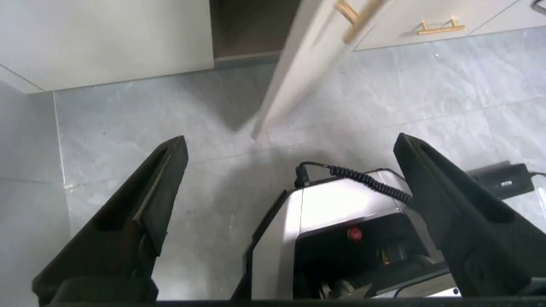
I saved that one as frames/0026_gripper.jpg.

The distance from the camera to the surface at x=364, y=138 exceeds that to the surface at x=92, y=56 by 0.337 meters.
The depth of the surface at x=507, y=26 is 0.921 meters.
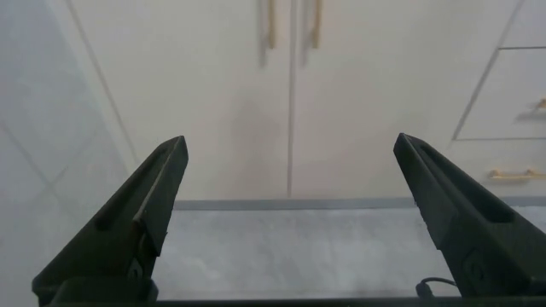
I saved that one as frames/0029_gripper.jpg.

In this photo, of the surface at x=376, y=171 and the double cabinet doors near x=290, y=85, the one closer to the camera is the double cabinet doors near x=290, y=85.
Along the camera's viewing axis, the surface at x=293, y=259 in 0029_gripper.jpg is 0.801 meters out.
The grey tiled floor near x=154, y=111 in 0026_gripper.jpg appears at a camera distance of 0.785 meters.
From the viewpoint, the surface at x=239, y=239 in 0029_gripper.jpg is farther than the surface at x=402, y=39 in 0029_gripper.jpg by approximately 0.308 meters.
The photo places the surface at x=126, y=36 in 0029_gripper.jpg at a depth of 0.536 meters.
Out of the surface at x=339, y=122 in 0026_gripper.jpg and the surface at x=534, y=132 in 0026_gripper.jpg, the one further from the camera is the surface at x=534, y=132 in 0026_gripper.jpg.
